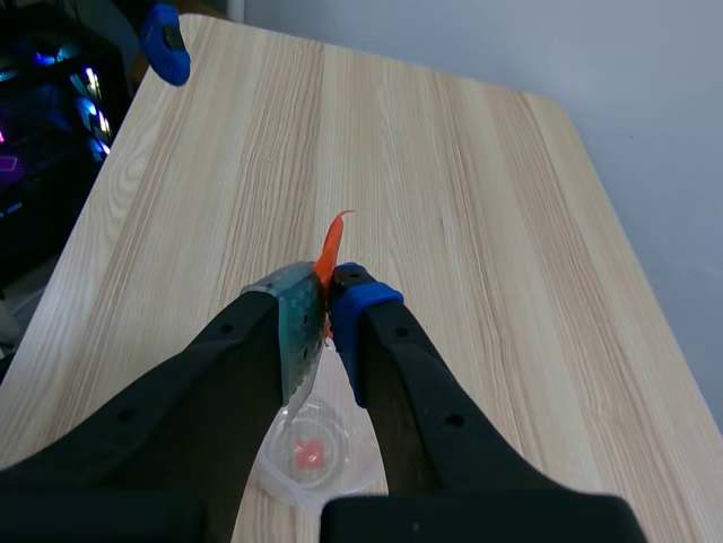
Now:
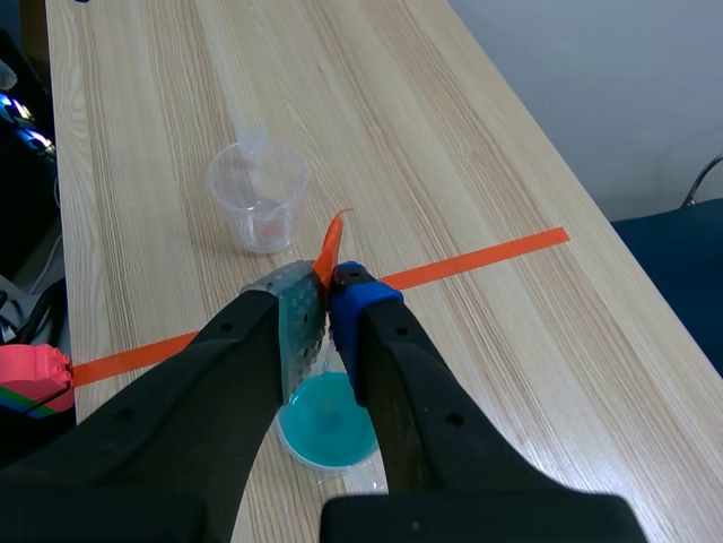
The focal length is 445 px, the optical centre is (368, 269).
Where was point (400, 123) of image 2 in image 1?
[526, 336]
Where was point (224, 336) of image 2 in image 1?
on the gripper
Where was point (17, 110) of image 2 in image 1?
[99, 121]
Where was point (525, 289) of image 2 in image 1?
out of view
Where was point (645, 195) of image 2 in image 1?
out of view
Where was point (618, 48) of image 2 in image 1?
out of view
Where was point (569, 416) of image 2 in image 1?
out of view
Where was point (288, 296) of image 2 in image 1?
on the gripper
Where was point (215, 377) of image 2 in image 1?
on the gripper
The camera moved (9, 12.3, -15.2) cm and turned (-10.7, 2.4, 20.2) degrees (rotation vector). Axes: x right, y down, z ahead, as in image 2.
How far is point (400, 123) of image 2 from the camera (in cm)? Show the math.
Same point in image 1: (526, 336)
Lens distortion: small
With the camera's turn undone = (526, 336) rotated by (10.7, -2.4, -20.2) degrees = (504, 199)
Disparity in x = 504 − 400 = 104 px
Pixels from centre = 504 − 368 = 136 px
Depth = (focal length × move right − pixels from centre × move ahead) / disparity = (445 × 9 − 136 × (-15.2)) / 104 = (4005 − (-2067.2)) / 104 = 6072.2 / 104 = 58.4 cm
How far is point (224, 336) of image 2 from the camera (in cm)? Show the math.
Same point in image 1: it moves with the camera, so can't triangulate
Depth ≈ 8.6 cm
